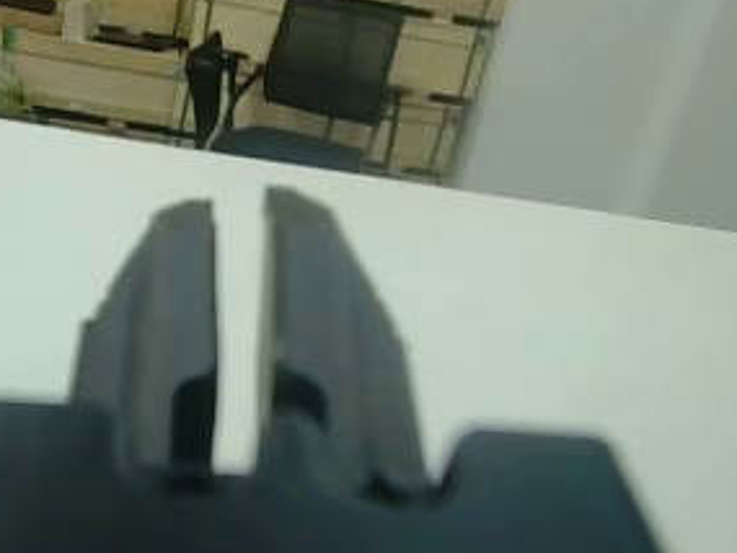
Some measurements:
Distance of pixel column 42, row 272 from the lens, in metres? Answer in JSON.
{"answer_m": 0.35}
I want the depth gap: how far behind pixel column 9, row 313 is pixel column 704, row 148, in metres? Answer in JSON.
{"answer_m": 2.34}
Find the depth of pixel column 583, row 363. Use metres. Answer in JSON.
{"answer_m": 0.40}
What depth does the camera see pixel column 580, row 63 at, in metres? Answer in JSON.
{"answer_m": 2.58}
How far does pixel column 386, row 58 lie from the point of view of this shot, in metres? Answer in JSON.
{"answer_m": 2.38}
Please report the distance between the lens and pixel column 53, row 3. Use metres. Answer in JSON.
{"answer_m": 2.48}
Say how far pixel column 9, row 313 is from pixel column 42, row 272. Use metres. Answer in JSON.
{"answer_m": 0.05}
Straight-line distance, pixel column 386, row 58 to pixel column 53, row 3, in metres? Answer in JSON.
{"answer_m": 1.16}
